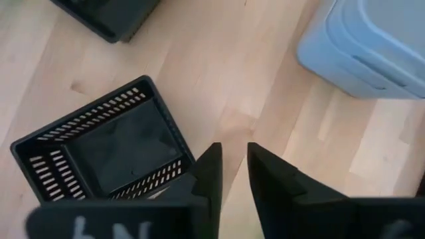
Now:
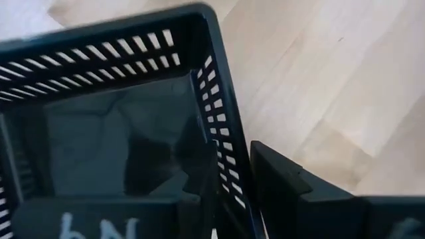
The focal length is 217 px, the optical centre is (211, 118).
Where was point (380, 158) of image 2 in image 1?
[262, 118]
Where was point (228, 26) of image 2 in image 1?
[165, 70]
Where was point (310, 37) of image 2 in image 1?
[210, 65]
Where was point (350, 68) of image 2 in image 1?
[235, 75]
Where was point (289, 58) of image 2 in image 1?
[201, 78]
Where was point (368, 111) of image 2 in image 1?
[250, 96]
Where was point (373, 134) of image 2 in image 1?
[255, 107]
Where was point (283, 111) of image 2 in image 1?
[204, 107]
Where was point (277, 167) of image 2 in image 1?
on the gripper
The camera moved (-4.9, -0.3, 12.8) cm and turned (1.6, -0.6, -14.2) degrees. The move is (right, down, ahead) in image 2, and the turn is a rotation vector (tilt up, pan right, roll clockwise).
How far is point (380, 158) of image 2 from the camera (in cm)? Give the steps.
Match in image 1: (262, 118)
Lens distortion: small
Corrected for the turn = (262, 118) rotated by (-1.6, 0.6, 14.2) degrees = (262, 137)
Shift in x = 262 − 380 = -118 px
Pixels from centre = 262 − 211 = 51 px
Depth = (focal length × move right − pixels from centre × move ahead) ÷ shift = (217 × (-4.9) − 51 × 12.8) ÷ (-118) = (-1063.3 − 652.8) ÷ (-118) = -1716.1 ÷ (-118) = 14.5 cm
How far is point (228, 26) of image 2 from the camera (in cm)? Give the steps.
Match in image 1: (165, 70)
Lens distortion: small
Corrected for the turn = (165, 70) rotated by (-1.6, 0.6, 14.2) degrees = (180, 67)
Shift in x = 180 − 228 = -48 px
Pixels from centre = 180 − 211 = -31 px
Depth = (focal length × move right − pixels from centre × move ahead) ÷ shift = (217 × (-4.9) − (-31) × 12.8) ÷ (-48) = (-1063.3 − (-396.8)) ÷ (-48) = -666.5 ÷ (-48) = 13.9 cm
